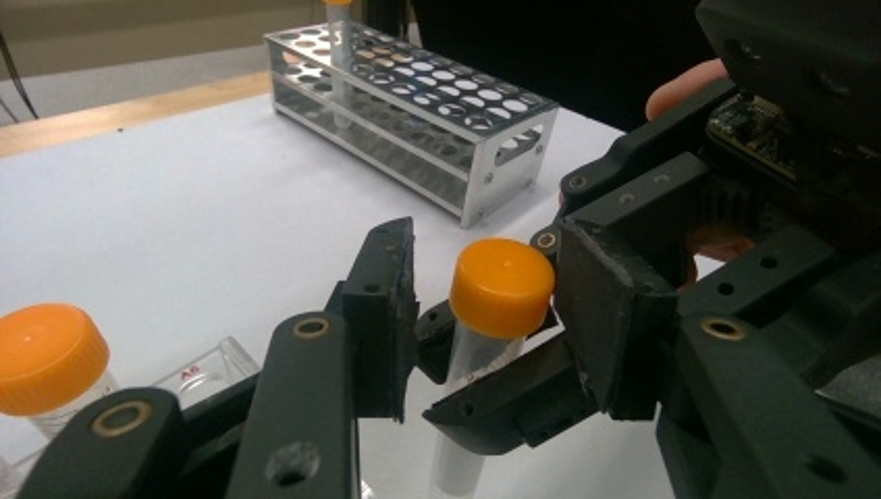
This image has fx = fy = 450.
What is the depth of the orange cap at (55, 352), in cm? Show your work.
True size ≈ 2.1 cm
Edge pixels: (55, 304), (55, 408)
Size in the image = 408 - 304 = 104 px
Depth = focal length · true size / size in the image = 450 · 2.1 / 104 = 9.1 cm
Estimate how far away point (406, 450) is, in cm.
20.5
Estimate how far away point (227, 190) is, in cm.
33.8
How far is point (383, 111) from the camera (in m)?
0.35
